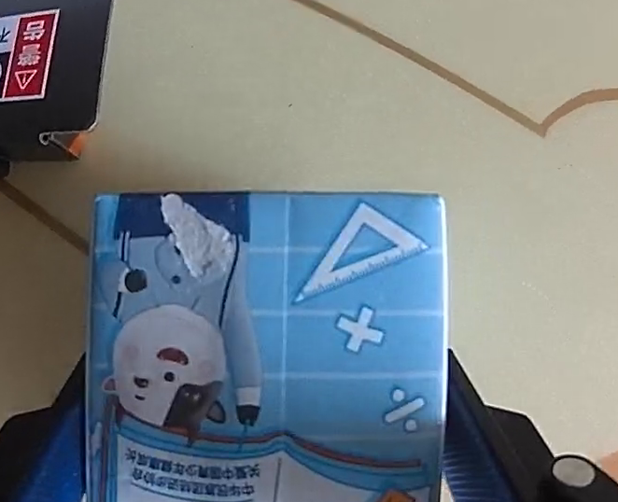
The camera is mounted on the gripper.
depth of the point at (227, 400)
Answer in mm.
The point at (227, 400) sits about 89 millimetres away.

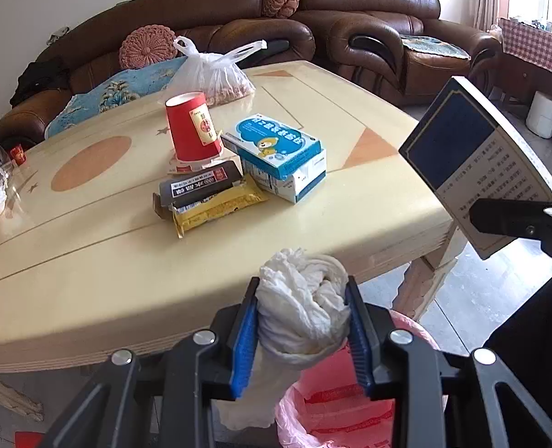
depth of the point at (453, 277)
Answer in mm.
The point at (453, 277) sits about 710 millimetres away.

